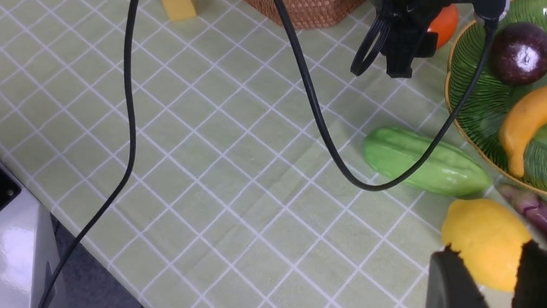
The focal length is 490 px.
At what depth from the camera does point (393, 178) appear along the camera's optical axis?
48.6cm

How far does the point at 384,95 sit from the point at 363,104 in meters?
0.025

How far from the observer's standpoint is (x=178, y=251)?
496 mm

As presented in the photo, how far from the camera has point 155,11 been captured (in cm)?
65.3

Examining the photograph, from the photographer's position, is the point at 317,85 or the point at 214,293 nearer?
the point at 214,293

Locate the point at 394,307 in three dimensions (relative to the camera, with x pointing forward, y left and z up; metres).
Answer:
(0.443, -0.111, -0.141)

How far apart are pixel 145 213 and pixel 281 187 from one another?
0.146 metres

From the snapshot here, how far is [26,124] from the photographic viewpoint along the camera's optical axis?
596 mm

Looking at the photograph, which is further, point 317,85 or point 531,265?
point 317,85

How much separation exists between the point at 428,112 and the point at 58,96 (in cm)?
43.4

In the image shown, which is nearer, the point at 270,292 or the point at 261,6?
the point at 270,292

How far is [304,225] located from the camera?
49.0 cm

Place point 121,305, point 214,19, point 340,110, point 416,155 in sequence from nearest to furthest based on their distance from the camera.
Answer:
point 416,155 → point 340,110 → point 214,19 → point 121,305

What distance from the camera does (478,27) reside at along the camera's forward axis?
20.59 inches

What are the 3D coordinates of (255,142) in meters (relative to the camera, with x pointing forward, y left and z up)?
(0.542, 0.020, 0.012)

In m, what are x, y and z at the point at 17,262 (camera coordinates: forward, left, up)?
(0.545, 0.277, -0.118)

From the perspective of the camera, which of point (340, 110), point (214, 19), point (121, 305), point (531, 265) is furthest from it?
point (121, 305)

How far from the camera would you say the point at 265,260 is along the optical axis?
1.573 feet

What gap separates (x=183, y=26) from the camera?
2.082ft

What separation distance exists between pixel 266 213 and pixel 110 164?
187 millimetres

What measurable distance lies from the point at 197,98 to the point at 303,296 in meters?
0.260

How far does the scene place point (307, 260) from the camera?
0.474 metres

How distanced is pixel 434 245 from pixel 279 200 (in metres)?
0.160
